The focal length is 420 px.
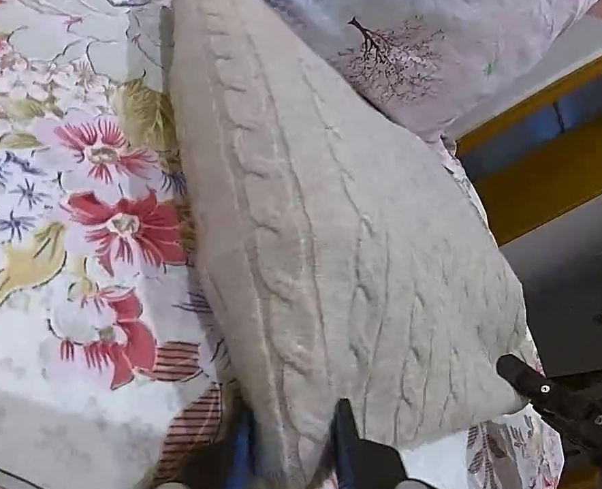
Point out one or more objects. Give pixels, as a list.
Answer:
- folded beige cable-knit sweater [331,249]

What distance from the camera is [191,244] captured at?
15.1 centimetres

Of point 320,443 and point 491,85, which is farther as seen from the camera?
point 491,85

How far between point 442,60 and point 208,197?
0.327 meters

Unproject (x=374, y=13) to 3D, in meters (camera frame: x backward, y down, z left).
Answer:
(-0.305, -0.194, -0.060)

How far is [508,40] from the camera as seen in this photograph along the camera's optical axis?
36.2 cm

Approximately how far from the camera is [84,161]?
131 millimetres

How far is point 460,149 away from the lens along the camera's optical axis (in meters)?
0.821

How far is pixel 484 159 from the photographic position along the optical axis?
5.284 ft

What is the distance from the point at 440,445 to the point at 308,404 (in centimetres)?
14.2

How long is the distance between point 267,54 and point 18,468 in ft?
0.529

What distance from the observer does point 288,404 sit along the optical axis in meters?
0.107

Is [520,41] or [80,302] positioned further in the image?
[520,41]

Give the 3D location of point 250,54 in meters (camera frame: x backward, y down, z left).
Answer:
(-0.152, -0.075, 0.019)

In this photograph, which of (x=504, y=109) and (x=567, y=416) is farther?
(x=504, y=109)

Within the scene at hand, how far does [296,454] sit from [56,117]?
0.454ft

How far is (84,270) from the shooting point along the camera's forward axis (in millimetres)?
109

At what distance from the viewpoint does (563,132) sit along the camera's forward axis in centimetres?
148.4
